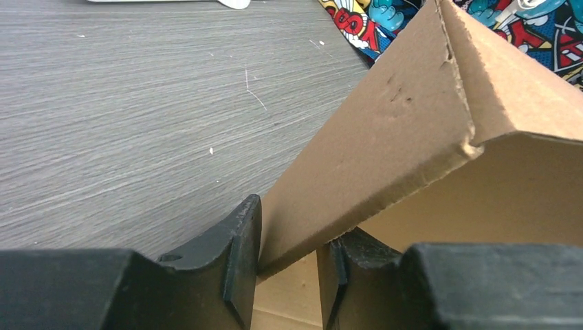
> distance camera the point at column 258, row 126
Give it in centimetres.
27.6 centimetres
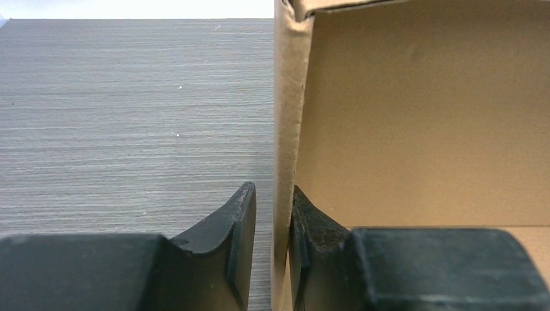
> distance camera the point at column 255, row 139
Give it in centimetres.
26.7 centimetres
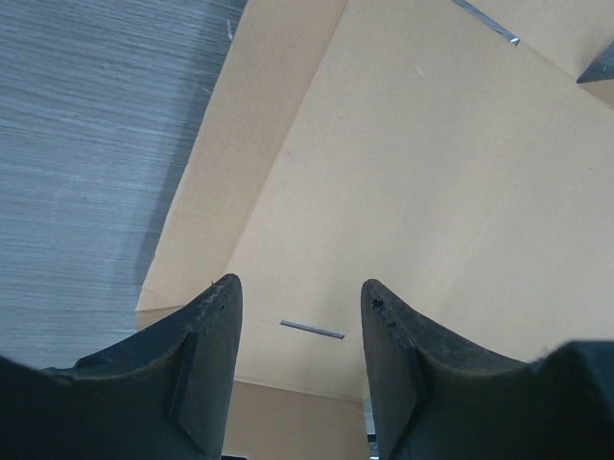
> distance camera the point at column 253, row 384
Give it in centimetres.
35.5 centimetres
